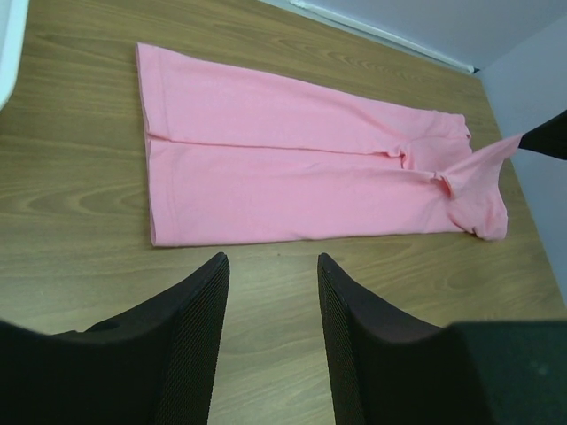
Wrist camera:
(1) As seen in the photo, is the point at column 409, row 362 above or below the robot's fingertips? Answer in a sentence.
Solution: In the photo, the point at column 409, row 362 is below the robot's fingertips.
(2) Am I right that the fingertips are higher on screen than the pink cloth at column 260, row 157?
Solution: No.
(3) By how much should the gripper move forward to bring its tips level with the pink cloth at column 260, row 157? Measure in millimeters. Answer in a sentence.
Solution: Looking down the gripper's axis, the fingertips are behind the pink cloth at column 260, row 157 by 232 mm.
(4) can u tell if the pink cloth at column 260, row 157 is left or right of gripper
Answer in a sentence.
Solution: To grasp the pink cloth at column 260, row 157, the jaws have to slide left.
